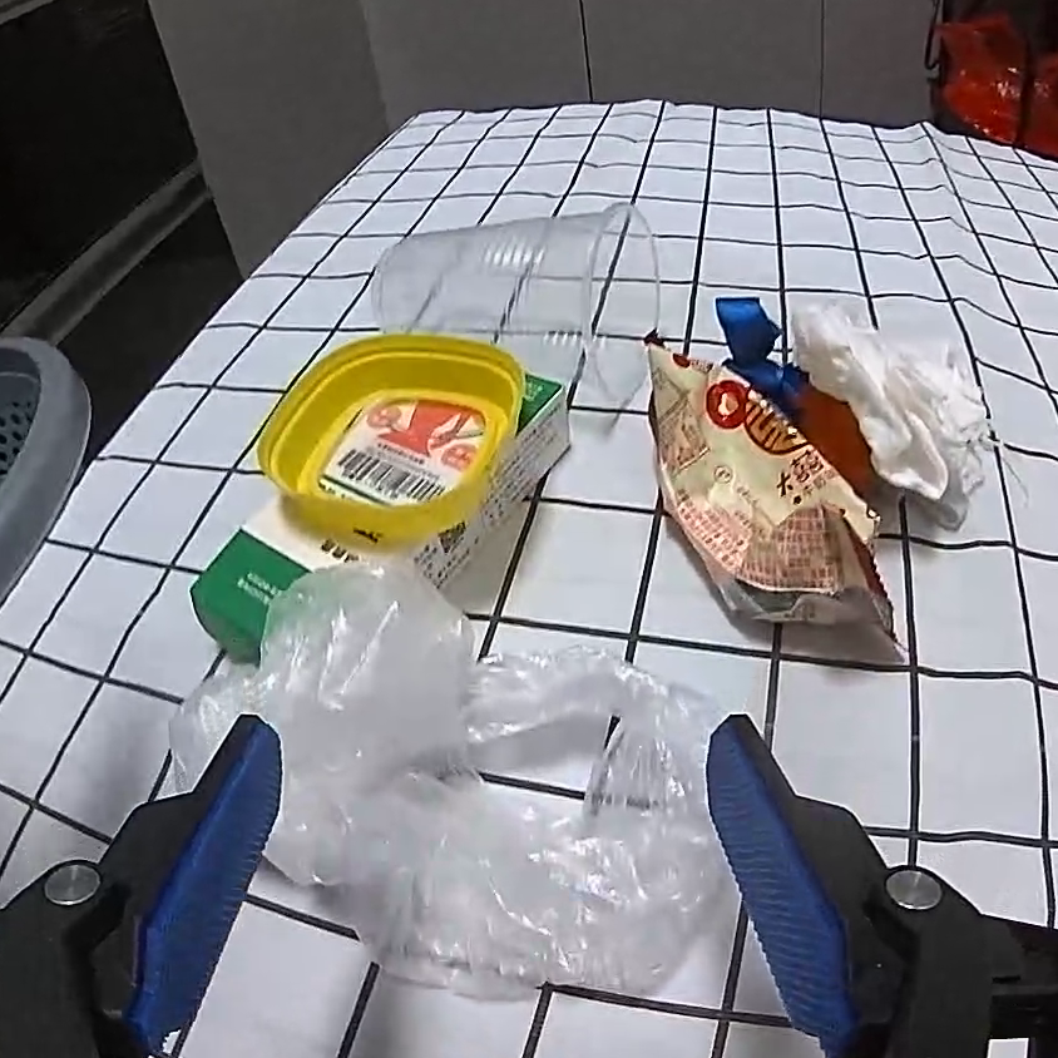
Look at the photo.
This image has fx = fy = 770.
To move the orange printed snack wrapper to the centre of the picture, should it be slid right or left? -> Left.
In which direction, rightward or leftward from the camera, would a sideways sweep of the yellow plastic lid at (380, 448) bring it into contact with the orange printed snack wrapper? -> Rightward.
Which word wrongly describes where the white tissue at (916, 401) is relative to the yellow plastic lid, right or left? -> Left.
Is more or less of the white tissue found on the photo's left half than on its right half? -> Less.
